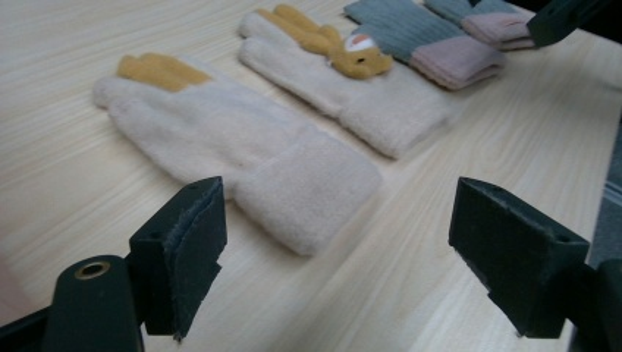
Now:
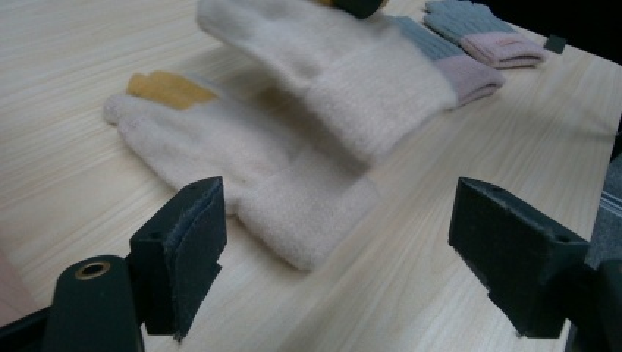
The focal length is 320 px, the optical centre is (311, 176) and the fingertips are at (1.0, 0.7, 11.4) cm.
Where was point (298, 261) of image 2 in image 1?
[299, 246]
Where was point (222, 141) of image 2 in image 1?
[217, 123]
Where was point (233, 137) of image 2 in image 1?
[230, 119]
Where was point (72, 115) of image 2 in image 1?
[60, 99]
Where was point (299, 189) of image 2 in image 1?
[298, 172]
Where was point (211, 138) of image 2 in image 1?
[207, 120]
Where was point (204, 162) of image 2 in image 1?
[199, 145]
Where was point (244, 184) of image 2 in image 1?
[241, 167]
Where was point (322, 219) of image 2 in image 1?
[323, 202]
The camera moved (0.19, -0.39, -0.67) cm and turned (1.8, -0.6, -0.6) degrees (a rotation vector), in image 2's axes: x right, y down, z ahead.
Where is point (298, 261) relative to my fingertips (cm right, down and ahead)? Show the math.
Same point in image 1: (299, 246)
Lens distortion: small
Corrected for the turn = (299, 246) rotated by (-1.8, 0.6, 0.6) degrees = (301, 256)
Shift in y = 256 − 261 = -5 px, too small to triangulate
Depth ≈ 15.4 cm
Right of the camera = (x − centre x) × depth ÷ focal length = (298 − 311) × 15.4 ÷ 320 = -0.6 cm
Down from the camera = (y − centre y) × depth ÷ focal length = (261 − 176) × 15.4 ÷ 320 = 4.1 cm
From the fingertips = (right, down, depth) − fingertips = (-0.6, 4.1, 15.4) − (1.0, 0.7, 11.4) = (-1.6, 3.4, 4.0) cm
If I closed now, would that point be between the fingertips? no
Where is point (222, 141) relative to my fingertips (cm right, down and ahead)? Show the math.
Same point in image 1: (217, 123)
Lens distortion: small
Corrected for the turn = (217, 123) rotated by (-1.8, 0.6, 0.6) degrees = (222, 132)
Shift in y = 132 − 141 = -9 px, too small to triangulate
Depth ≈ 20.4 cm
Right of the camera = (x − centre x) × depth ÷ focal length = (222 − 311) × 20.4 ÷ 320 = -5.7 cm
Down from the camera = (y − centre y) × depth ÷ focal length = (141 − 176) × 20.4 ÷ 320 = -2.2 cm
From the fingertips = (right, down, depth) − fingertips = (-5.7, -2.2, 20.4) − (1.0, 0.7, 11.4) = (-6.7, -2.9, 9.0) cm
If I closed now, would that point be between the fingertips? no
